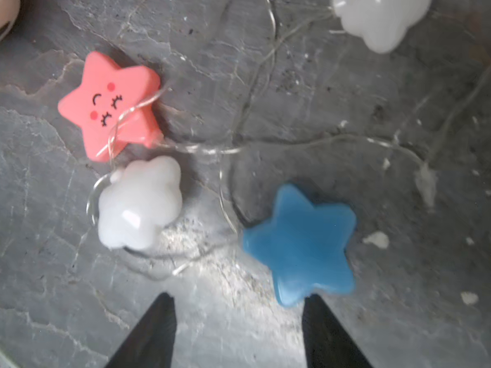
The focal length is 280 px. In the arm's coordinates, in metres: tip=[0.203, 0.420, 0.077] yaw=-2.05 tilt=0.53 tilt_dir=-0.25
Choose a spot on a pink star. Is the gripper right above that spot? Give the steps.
Pink star: at (112, 106)
Where the gripper would land: (257, 258)
Error right in the image ≈ -0.079 m
Error up in the image ≈ 0.075 m
Image right, in the arm's axes = (cos(yaw), sin(yaw)) = (cos(-2.05), sin(-2.05)) = (-0.461, -0.887)
Image up, in the arm's axes = (-sin(yaw), cos(yaw)) = (0.887, -0.461)
Move = error right × image right + error up × image up = -0.079 × (-0.461, -0.887) + 0.075 × (0.887, -0.461) = (0.103, 0.035) m
Target = tip + move = (0.203, 0.420) + (0.103, 0.035) = (0.306, 0.455) m
Distance to move = √(0.103² + 0.035²) = 0.109 m
Lined up (within 0.02 m)? 0.109 ≥ 0.02, so no
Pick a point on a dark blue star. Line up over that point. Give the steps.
Dark blue star: at (302, 248)
Where the gripper would land: (257, 258)
Error right in the image ≈ 0.023 m
Error up in the image ≈ 0.006 m
Image right, in the arm's axes = (cos(yaw), sin(yaw)) = (cos(-2.05), sin(-2.05)) = (-0.461, -0.887)
Image up, in the arm's axes = (-sin(yaw), cos(yaw)) = (0.887, -0.461)
Move = error right × image right + error up × image up = 0.023 × (-0.461, -0.887) + 0.006 × (0.887, -0.461) = (-0.005, -0.023) m
Target = tip + move = (0.203, 0.420) + (-0.005, -0.023) = (0.198, 0.397) m
Distance to move = √((-0.005)² + (-0.023)²) = 0.024 m
Lined up before the move (within 0.02 m)? 0.024 ≥ 0.02, so no
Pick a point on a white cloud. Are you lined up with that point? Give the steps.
White cloud: at (139, 202)
Where the gripper would land: (257, 258)
Error right in the image ≈ -0.059 m
Error up in the image ≈ 0.027 m
Image right, in the arm's axes = (cos(yaw), sin(yaw)) = (cos(-2.05), sin(-2.05)) = (-0.461, -0.887)
Image up, in the arm's axes = (-sin(yaw), cos(yaw)) = (0.887, -0.461)
Move = error right × image right + error up × image up = -0.059 × (-0.461, -0.887) + 0.027 × (0.887, -0.461) = (0.051, 0.040) m
Target = tip + move = (0.203, 0.420) + (0.051, 0.040) = (0.254, 0.460) m
Distance to move = √(0.051² + 0.040²) = 0.065 m
Lined up (within 0.02 m)? 0.065 ≥ 0.02, so no
